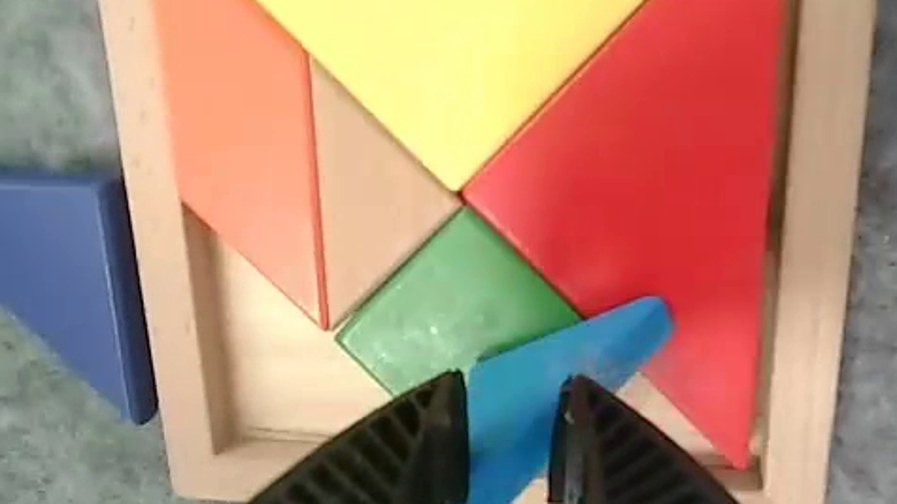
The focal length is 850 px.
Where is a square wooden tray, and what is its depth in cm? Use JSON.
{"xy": [818, 189], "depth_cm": 14.4}
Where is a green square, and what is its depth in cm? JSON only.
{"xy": [454, 318], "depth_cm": 15.5}
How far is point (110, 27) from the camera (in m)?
0.15
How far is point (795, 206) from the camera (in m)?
0.15
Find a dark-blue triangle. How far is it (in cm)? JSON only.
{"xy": [51, 255], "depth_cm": 16.6}
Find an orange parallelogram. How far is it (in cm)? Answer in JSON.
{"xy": [227, 116], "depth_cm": 15.4}
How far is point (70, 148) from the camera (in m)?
0.17
